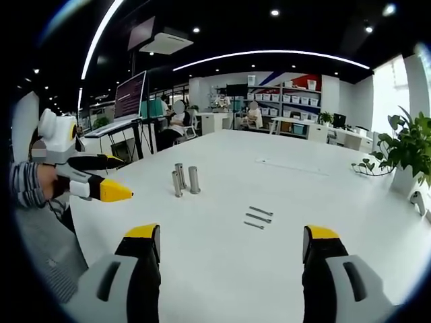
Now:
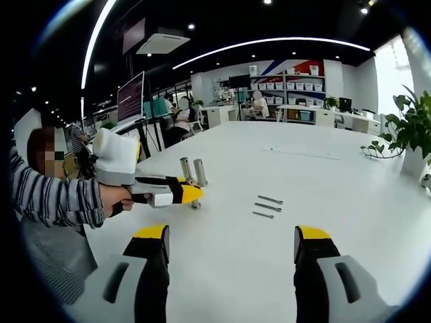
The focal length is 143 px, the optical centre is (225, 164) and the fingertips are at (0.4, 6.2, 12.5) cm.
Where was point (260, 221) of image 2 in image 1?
[250, 231]
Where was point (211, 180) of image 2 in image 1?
[203, 187]
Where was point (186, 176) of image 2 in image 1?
[180, 182]
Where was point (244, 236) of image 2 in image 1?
[234, 244]
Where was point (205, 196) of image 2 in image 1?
[197, 204]
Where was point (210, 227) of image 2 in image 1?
[200, 233]
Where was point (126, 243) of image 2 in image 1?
[117, 242]
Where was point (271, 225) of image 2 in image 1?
[262, 235]
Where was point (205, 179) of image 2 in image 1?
[198, 186]
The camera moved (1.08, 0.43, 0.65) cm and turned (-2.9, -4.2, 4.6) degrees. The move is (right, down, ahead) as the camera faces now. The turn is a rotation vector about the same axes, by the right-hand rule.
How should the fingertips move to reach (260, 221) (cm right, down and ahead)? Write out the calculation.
In image 1: (250, 231)
Lens distortion: small
Without the rotation = (250, 231) rotated by (2.9, 4.2, -4.6) degrees = (265, 221)
Parallax in x = 265 - 260 = 5 px, too small to triangulate
Depth by eye: about 22.3 cm
Right of the camera: about 5.9 cm
Down from the camera: about 9.5 cm
Offset = (right, down, depth) - fingertips = (5.9, 9.5, 22.3) - (0.4, 6.2, 12.5) = (5.5, 3.3, 9.8) cm
Between the fingers? no
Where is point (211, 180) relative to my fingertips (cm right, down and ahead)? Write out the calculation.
In image 1: (203, 187)
Lens distortion: small
Without the rotation = (203, 187) rotated by (2.9, 4.2, -4.6) degrees = (215, 181)
Parallax in x = 215 - 211 = 4 px, too small to triangulate
Depth by eye: about 36.1 cm
Right of the camera = (x - centre x) * depth / focal length = (211 - 225) * 36.1 / 143 = -3.5 cm
Down from the camera = (y - centre y) * depth / focal length = (180 - 164) * 36.1 / 143 = 4.0 cm
Offset = (right, down, depth) - fingertips = (-3.5, 4.0, 36.1) - (0.4, 6.2, 12.5) = (-3.9, -2.2, 23.6) cm
Between the fingers? no
